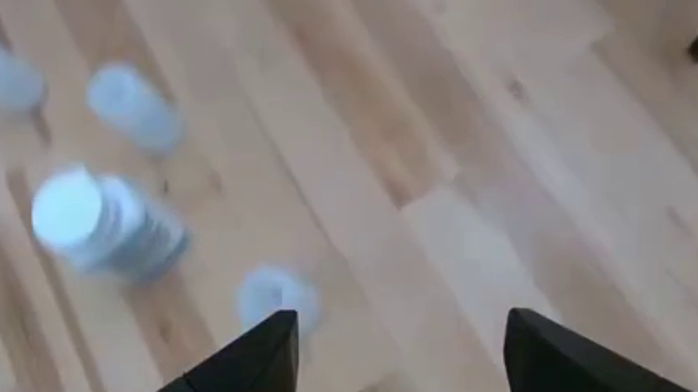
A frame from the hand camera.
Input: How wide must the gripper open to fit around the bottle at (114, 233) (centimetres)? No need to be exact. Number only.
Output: 5
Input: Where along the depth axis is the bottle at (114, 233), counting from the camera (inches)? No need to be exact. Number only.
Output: 11
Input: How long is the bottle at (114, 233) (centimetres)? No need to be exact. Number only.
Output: 9
